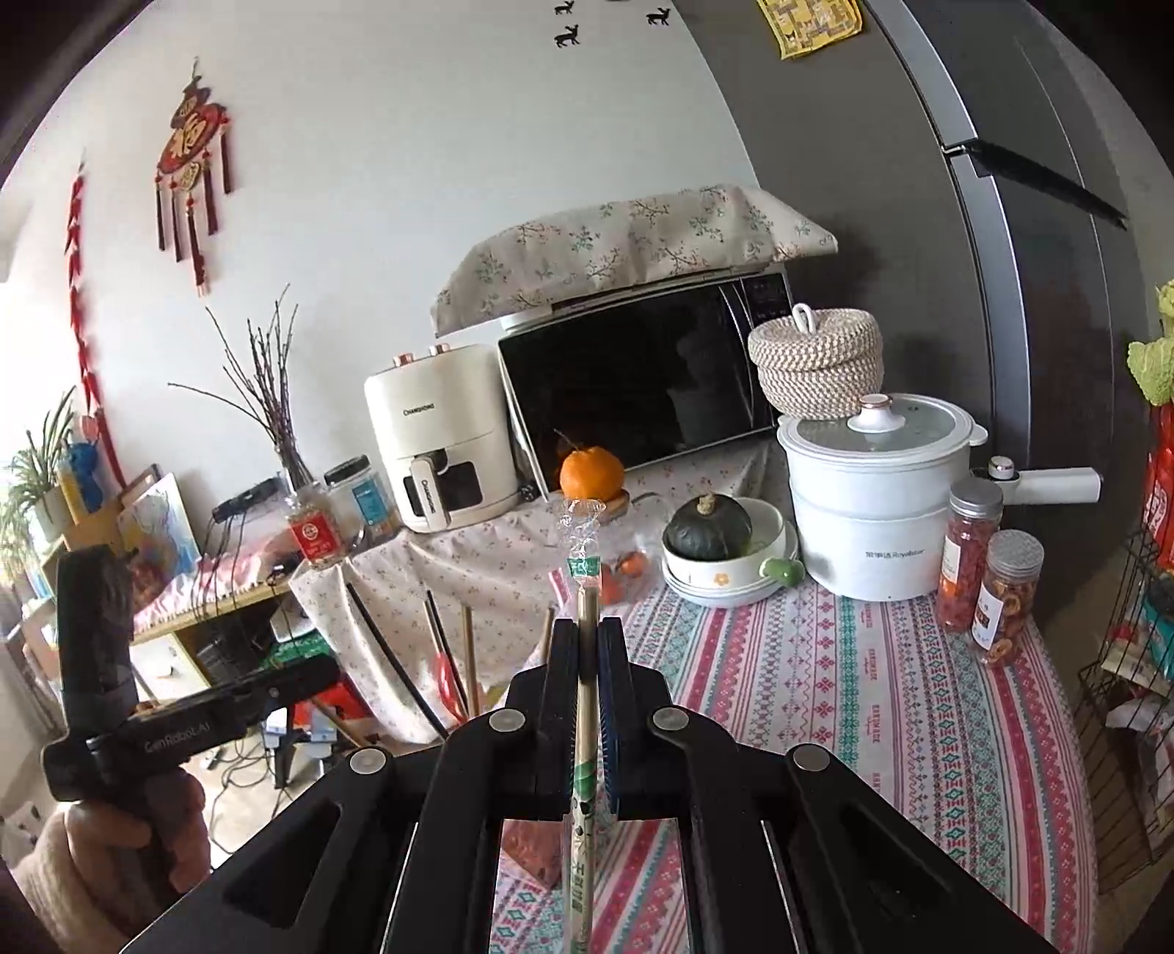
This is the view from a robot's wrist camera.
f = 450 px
1. Determine the 3D coordinates of the dark squash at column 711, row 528 in the camera frame, defined as x right, y down, z forward, and express them in millimeters.
(136, 13, 498)
2. Estimate the offset from the camera to the red jar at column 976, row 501 in millimeters, expressed along x right, y down, z forward.
(337, -13, 288)
